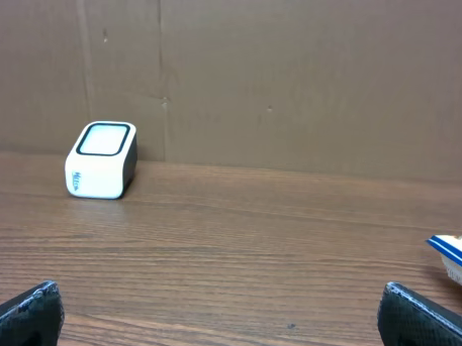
Ignoring left-right and up-down, how far ahead of the fingers along the tool axis is the white barcode scanner at (103, 155) (cm)? No need to be exact. Format: JSON
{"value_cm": 40}
Looking at the image, how far left or right of the fingertips is the white barcode scanner at (103, 155) (cm)? No need to be exact. Format: JSON Positive means left.
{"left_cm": 18}
